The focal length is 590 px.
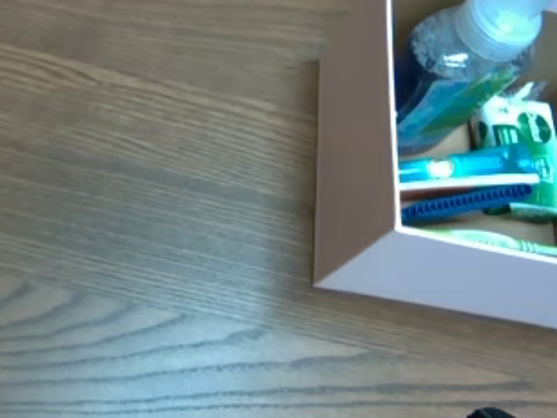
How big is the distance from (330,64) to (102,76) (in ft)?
0.529

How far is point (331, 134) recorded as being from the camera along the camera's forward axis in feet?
1.331

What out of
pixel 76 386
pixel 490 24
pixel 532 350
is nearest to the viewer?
pixel 76 386

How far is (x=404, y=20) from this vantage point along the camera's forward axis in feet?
1.359

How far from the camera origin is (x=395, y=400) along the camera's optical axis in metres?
0.370

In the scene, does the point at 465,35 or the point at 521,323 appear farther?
the point at 521,323

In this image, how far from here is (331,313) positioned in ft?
1.244

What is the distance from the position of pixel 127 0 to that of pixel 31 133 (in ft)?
0.439

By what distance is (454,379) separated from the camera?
0.390 m

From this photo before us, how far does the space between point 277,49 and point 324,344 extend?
222 millimetres

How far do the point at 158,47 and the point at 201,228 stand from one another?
0.142 meters

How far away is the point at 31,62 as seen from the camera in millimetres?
378

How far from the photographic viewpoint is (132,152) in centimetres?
37.7

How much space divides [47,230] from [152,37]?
16.7 centimetres

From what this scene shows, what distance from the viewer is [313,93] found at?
44.7 cm

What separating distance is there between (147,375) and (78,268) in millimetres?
74

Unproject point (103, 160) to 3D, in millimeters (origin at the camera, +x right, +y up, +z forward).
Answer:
(-112, 32, 368)

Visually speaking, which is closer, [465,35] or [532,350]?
[465,35]

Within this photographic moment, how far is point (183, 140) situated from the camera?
394mm

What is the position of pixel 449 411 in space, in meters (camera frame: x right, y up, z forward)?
(0.103, -0.125, 0.380)

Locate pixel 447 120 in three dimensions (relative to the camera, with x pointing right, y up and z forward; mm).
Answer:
(107, 57, 403)

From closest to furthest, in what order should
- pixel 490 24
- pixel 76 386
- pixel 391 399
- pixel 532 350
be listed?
pixel 76 386
pixel 490 24
pixel 391 399
pixel 532 350

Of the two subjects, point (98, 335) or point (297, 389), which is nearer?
point (98, 335)
